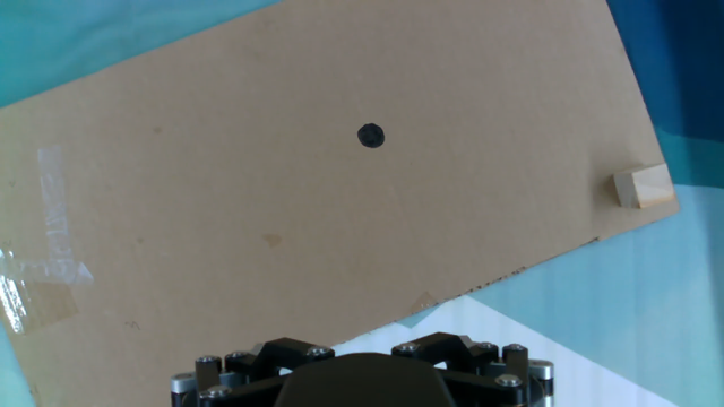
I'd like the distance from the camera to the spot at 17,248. Looks like 16.9 inches.
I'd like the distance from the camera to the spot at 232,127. Looks like 16.9 inches.
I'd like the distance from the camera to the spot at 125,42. Looks like 16.9 inches.
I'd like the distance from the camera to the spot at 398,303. Looks like 17.3 inches.
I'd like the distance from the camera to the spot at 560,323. Looks like 17.6 inches.
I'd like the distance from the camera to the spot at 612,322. Looks like 17.6 inches.
